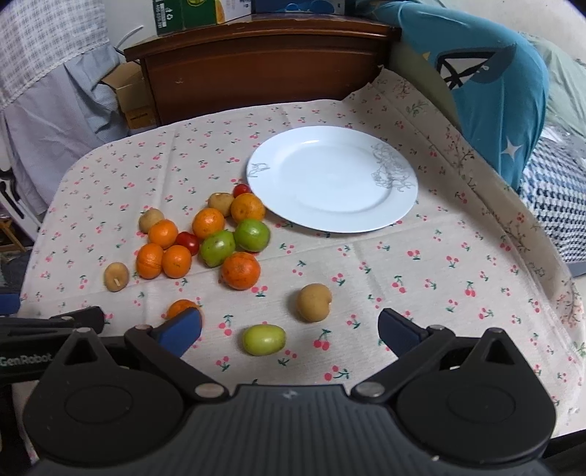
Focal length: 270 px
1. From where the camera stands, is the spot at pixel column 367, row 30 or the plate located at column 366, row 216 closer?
The plate located at column 366, row 216
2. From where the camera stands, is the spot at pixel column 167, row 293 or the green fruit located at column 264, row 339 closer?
The green fruit located at column 264, row 339
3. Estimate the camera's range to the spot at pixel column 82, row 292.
Approximately 227 millimeters
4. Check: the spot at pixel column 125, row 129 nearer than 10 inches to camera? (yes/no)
No
